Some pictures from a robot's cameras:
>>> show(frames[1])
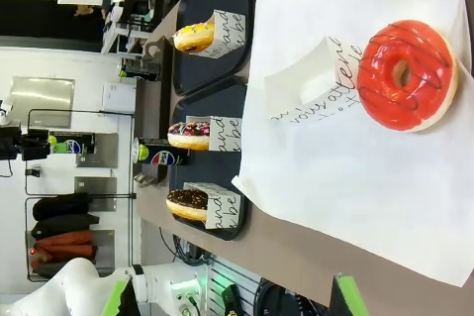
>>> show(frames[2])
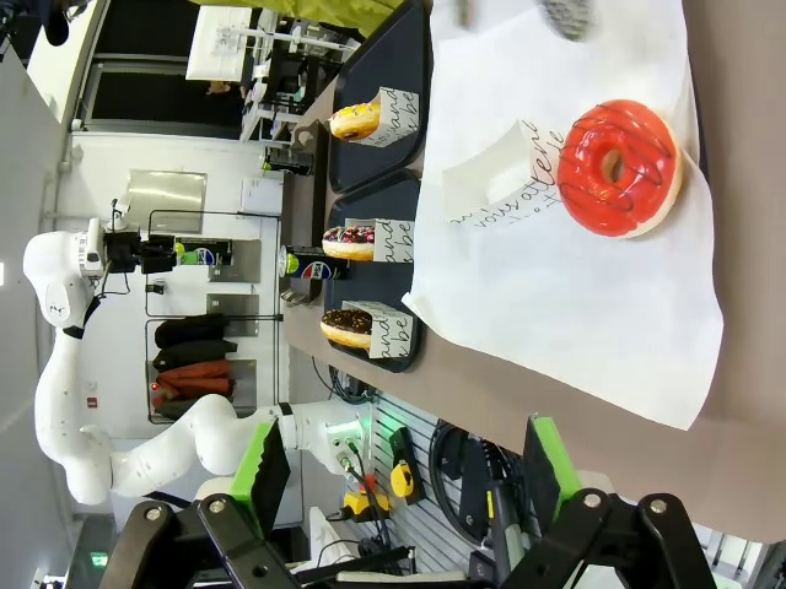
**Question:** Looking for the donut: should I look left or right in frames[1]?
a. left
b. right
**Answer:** b

